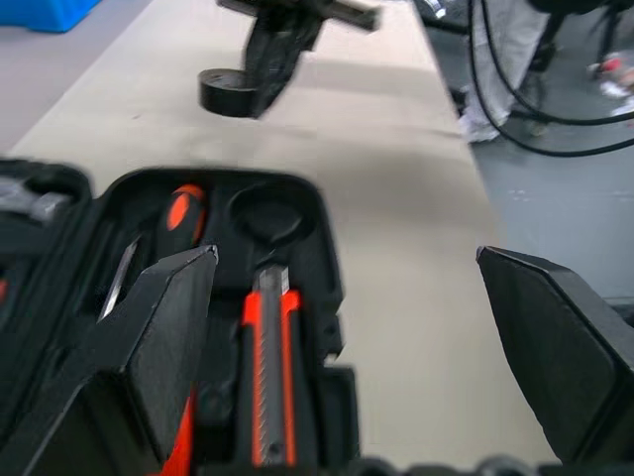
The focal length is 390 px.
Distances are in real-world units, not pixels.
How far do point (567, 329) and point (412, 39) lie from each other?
515mm

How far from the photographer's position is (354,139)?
334 mm

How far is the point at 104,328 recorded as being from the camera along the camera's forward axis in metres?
0.064

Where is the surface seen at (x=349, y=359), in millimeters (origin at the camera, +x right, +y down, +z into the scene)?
(17, 62, 201)

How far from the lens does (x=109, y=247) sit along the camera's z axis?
0.223 metres

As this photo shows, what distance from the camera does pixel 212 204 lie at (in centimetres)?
25.0

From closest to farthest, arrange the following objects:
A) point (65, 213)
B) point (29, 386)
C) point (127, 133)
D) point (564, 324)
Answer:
1. point (564, 324)
2. point (29, 386)
3. point (65, 213)
4. point (127, 133)

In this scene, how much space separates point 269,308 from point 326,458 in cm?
7.6

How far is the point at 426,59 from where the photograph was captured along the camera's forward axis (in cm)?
46.6

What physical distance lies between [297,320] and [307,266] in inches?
1.35

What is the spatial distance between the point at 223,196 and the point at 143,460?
0.661 feet

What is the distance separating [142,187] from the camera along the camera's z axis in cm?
25.1

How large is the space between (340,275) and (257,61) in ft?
0.538

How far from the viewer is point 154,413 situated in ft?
0.214

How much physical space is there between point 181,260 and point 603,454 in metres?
0.085

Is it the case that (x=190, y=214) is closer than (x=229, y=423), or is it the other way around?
(x=229, y=423)

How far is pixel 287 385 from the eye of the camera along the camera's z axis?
17.8 centimetres

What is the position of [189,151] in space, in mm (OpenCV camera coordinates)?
(-96, -66, 297)

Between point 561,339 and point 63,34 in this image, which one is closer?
point 561,339

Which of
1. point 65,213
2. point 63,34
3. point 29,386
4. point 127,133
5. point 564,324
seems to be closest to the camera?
point 564,324

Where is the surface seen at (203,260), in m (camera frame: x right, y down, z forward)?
(-0.027, 0.005, 0.094)

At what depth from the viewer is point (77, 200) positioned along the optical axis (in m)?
0.238

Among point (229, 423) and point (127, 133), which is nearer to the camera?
point (229, 423)
